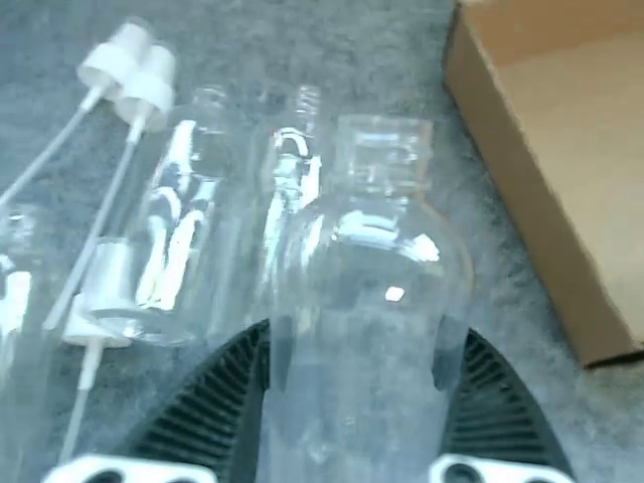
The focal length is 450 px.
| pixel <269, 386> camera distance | 4.5 in. |
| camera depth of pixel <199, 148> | 8.4 in. |
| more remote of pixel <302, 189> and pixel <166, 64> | Pixel <166, 64>. |
